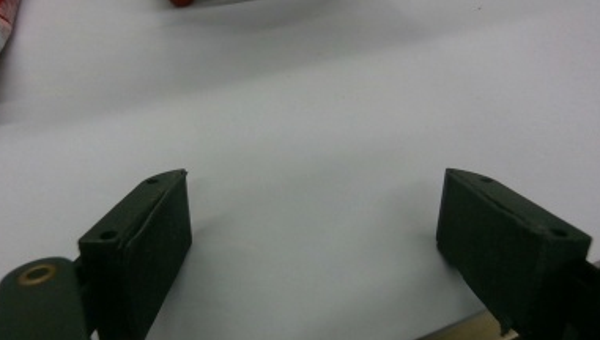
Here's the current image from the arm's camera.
Operator: Tell me the distance between the point at (375, 208) and the point at (244, 188).
A) 4.4 cm
B) 1.2 cm
C) 1.8 cm
D) 2.8 cm
Robot: A
Operator: Tell me the distance between the point at (463, 68) and the point at (241, 310).
A) 14.2 cm
B) 9.2 cm
Robot: A
Operator: Tell me the distance between the point at (87, 32) and the point at (232, 301).
A) 41.9 cm
B) 9.6 cm
C) 15.6 cm
D) 25.6 cm
Robot: C
